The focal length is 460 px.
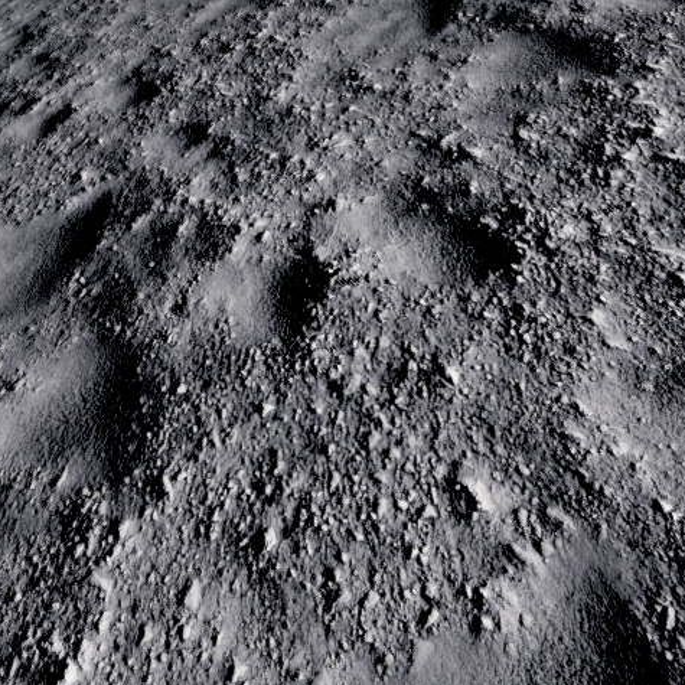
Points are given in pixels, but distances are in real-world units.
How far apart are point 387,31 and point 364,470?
4410 mm

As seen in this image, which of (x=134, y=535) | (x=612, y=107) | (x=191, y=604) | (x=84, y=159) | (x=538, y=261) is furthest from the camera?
(x=84, y=159)

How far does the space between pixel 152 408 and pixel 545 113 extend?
3188 mm

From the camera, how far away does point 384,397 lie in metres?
2.16

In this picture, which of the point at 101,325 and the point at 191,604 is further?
the point at 101,325

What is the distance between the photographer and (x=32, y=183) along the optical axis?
4.11 m

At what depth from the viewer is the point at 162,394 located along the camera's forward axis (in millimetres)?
2376

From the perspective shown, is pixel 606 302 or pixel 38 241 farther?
pixel 38 241

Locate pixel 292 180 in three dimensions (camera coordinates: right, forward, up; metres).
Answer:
(-0.38, 3.37, 1.15)

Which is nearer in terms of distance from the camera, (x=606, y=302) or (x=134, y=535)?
(x=134, y=535)

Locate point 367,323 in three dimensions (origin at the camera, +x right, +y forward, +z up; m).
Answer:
(0.12, 2.45, 0.09)

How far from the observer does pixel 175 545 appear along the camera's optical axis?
187 cm

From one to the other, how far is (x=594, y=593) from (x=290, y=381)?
1480 millimetres

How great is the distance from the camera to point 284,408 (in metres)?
2.20

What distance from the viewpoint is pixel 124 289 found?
296 cm

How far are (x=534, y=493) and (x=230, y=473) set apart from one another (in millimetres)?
1270

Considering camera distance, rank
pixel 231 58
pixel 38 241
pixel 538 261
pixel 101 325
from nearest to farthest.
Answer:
pixel 538 261
pixel 101 325
pixel 38 241
pixel 231 58

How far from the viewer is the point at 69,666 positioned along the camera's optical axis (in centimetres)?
164

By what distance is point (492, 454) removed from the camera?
1.91 meters

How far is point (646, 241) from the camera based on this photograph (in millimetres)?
2483

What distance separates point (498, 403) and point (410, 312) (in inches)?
26.2

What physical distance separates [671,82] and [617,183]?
1.11m

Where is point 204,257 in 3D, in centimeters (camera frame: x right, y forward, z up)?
(-92, 301, 55)
